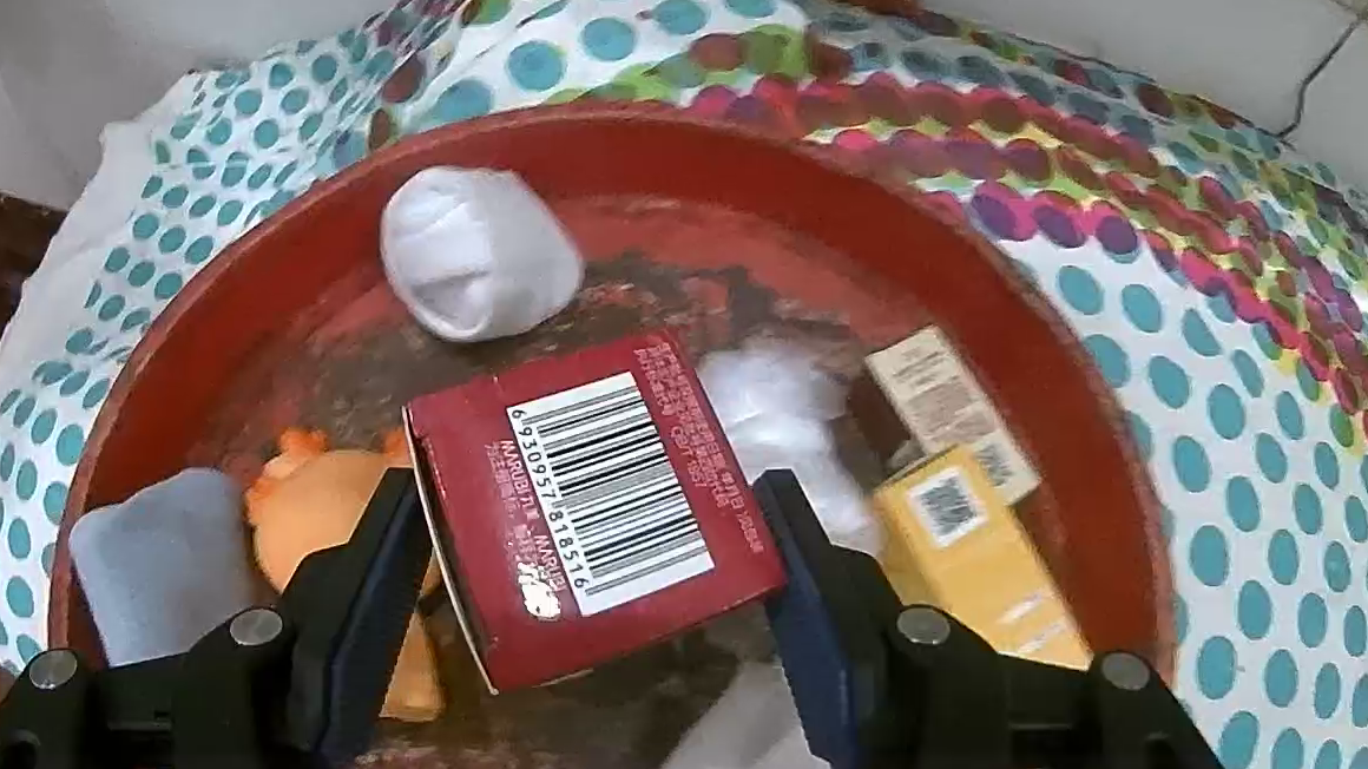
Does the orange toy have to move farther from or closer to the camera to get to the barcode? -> closer
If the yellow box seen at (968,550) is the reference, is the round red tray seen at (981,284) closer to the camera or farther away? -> farther
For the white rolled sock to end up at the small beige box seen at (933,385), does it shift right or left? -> right
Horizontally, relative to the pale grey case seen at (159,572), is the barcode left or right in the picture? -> right
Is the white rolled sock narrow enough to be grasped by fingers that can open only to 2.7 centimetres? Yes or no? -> no
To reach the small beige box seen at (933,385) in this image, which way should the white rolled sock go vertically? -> down
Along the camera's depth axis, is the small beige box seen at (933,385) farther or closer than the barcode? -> farther
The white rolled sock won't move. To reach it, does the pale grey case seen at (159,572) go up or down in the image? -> up
